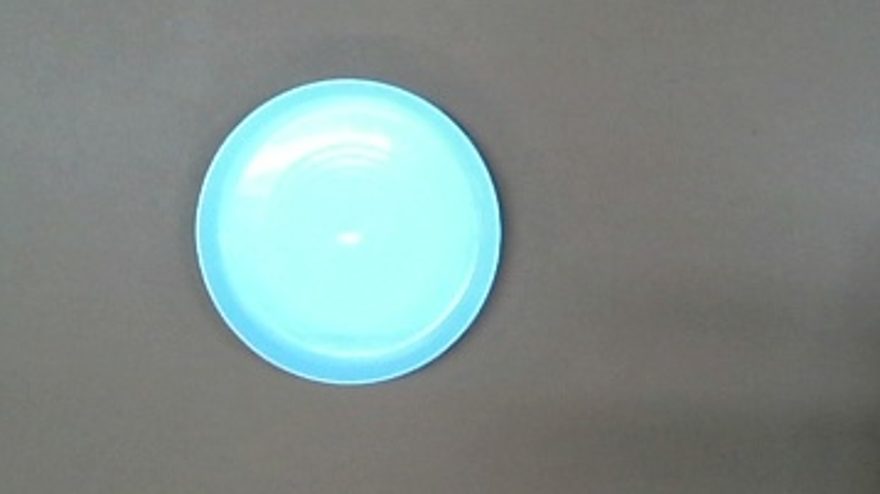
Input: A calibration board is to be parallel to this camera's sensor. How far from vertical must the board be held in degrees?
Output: 86 deg
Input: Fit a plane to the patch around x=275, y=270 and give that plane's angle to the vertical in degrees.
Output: 88 deg
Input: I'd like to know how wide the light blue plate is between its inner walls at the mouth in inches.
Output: 7 inches
